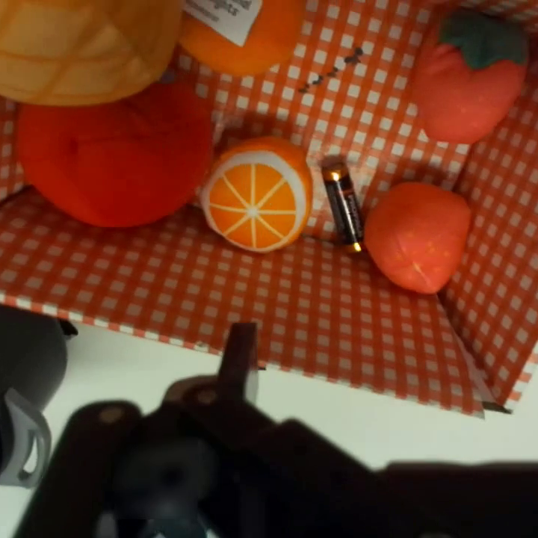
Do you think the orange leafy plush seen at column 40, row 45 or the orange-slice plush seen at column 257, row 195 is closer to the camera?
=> orange leafy plush
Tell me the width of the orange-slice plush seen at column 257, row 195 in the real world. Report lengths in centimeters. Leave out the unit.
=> 5.3
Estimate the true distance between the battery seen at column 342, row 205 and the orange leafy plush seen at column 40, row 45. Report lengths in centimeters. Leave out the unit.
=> 17.3
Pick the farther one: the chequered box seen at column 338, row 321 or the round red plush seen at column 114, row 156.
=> chequered box
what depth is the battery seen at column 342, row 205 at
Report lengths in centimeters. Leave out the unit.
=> 29.2
